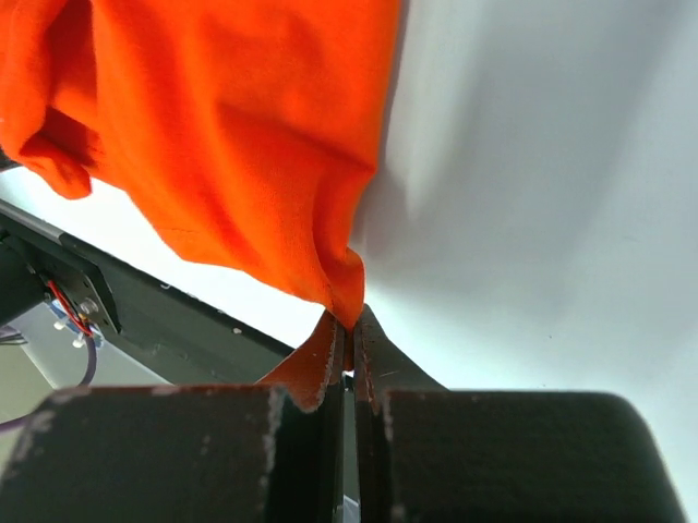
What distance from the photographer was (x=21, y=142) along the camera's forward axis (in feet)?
0.591

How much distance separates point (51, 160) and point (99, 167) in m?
0.020

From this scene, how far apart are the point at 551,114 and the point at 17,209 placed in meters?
0.391

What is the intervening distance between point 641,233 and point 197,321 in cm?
23.6

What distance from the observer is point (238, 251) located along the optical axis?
0.525 feet

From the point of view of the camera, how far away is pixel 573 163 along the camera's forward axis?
0.103 metres

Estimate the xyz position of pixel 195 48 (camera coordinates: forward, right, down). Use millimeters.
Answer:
(127, -47, -65)

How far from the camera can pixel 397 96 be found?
117 mm

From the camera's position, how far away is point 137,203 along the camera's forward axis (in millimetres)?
176

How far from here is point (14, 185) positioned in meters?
0.311

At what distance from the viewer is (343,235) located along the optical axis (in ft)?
0.448

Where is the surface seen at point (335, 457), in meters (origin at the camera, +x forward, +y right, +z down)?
(0.064, -0.003, 0.029)

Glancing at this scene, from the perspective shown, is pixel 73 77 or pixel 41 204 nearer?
pixel 73 77

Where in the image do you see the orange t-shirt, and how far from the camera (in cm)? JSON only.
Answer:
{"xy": [218, 131], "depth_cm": 13.2}

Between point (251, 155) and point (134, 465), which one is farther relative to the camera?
point (251, 155)

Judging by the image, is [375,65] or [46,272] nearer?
[375,65]

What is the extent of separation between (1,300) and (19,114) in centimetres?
22.2

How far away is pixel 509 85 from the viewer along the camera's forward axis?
0.100m
